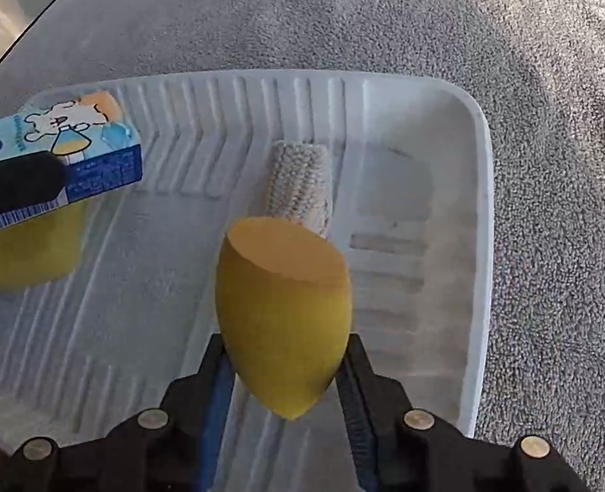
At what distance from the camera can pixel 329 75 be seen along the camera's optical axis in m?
0.160

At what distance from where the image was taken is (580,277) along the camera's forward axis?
13.6 cm

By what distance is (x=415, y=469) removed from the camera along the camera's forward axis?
0.069 metres

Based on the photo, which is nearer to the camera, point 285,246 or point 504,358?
point 285,246

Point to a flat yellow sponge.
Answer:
(30, 249)

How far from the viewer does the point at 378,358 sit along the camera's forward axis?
0.455 ft

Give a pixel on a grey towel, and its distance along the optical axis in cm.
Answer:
(604, 120), 16.1 cm

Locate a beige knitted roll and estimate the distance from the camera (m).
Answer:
(300, 184), 0.161 m

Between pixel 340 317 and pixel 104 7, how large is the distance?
38.5 centimetres

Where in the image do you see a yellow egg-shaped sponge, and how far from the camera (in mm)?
(282, 314), 95 mm

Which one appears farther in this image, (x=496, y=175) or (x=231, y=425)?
(x=496, y=175)

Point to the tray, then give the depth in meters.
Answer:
(482, 184), 0.128 meters

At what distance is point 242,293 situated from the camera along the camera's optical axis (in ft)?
0.322

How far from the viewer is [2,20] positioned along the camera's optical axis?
0.623m

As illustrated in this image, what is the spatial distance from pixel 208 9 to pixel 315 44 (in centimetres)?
10.7

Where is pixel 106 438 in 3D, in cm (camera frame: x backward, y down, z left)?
(-6.9, 4.1, 4.1)

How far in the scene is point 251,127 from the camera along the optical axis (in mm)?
188

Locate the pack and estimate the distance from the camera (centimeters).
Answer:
[59, 147], 12.4 centimeters

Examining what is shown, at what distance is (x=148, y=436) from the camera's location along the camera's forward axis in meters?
0.071

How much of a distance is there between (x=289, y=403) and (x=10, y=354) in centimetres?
16.6

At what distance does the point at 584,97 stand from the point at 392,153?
128 mm

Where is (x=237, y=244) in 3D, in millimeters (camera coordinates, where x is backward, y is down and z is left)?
(-105, -1, 17)

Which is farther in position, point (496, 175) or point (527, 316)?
point (496, 175)
